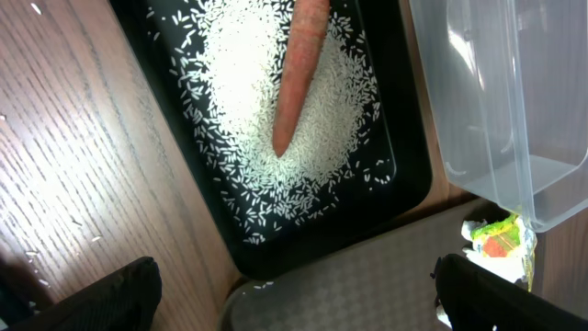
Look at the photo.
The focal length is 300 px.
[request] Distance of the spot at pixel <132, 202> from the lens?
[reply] 0.236 metres
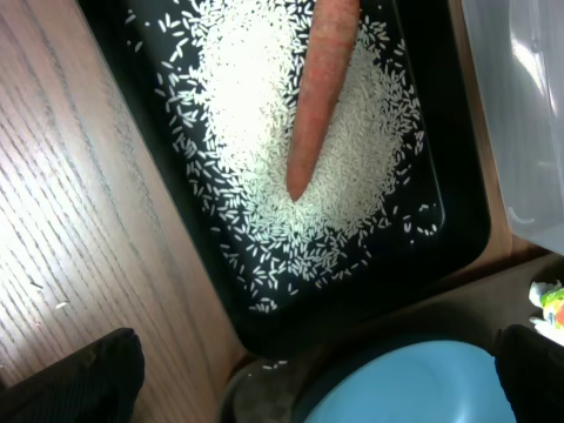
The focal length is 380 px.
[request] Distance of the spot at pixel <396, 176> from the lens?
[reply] 0.272 metres
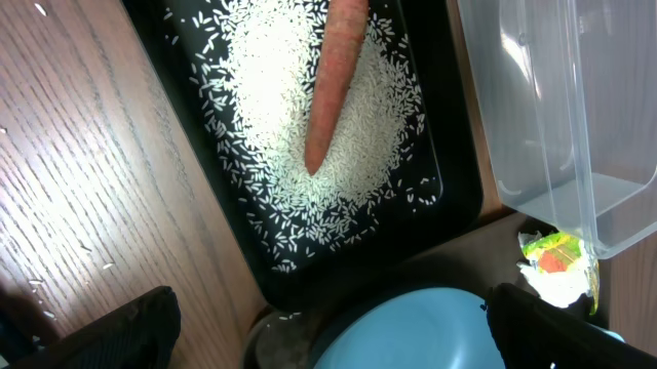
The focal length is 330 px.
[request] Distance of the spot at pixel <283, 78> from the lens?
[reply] 0.236 metres
